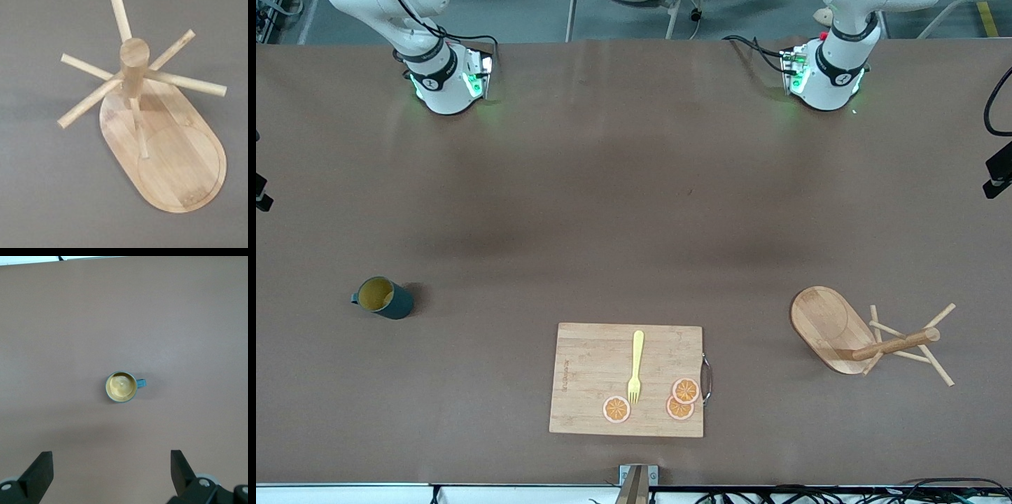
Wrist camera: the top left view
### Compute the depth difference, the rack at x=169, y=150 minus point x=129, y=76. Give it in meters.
about 0.225 m

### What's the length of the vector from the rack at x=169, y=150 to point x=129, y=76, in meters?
about 0.247 m

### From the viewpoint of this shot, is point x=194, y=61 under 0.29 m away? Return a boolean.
false

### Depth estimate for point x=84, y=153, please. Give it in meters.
about 0.644 m

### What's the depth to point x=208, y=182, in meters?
about 0.631 m

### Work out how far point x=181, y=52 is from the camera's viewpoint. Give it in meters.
about 0.659 m

